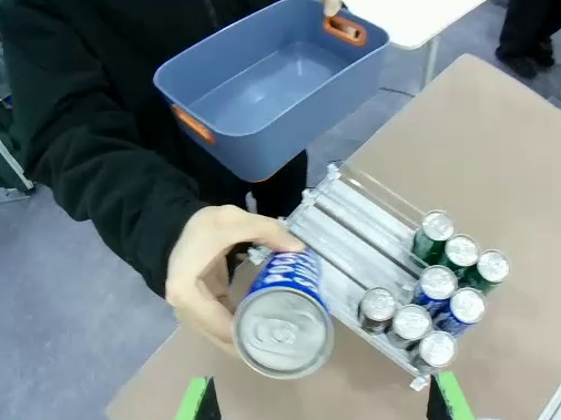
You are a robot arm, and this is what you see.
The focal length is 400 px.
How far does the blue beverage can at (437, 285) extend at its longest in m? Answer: roughly 0.07 meters
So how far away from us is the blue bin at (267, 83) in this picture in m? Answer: roughly 0.56 meters
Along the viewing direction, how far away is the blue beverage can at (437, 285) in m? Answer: roughly 0.55 meters
